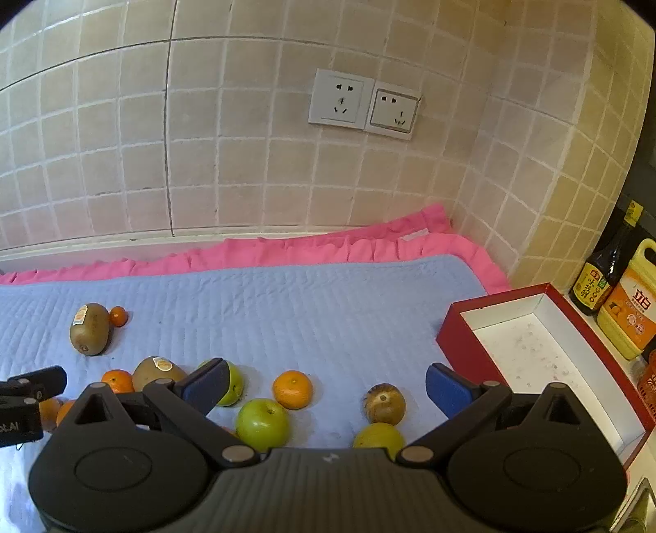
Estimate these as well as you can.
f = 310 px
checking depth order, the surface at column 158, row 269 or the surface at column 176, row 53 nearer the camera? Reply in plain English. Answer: The surface at column 176, row 53 is nearer.
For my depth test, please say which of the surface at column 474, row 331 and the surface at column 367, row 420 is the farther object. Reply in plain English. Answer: I'd go with the surface at column 474, row 331.
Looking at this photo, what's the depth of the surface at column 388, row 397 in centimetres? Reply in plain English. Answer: That's 28.0 cm.
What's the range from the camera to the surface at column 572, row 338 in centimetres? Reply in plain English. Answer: Around 36.6 cm.
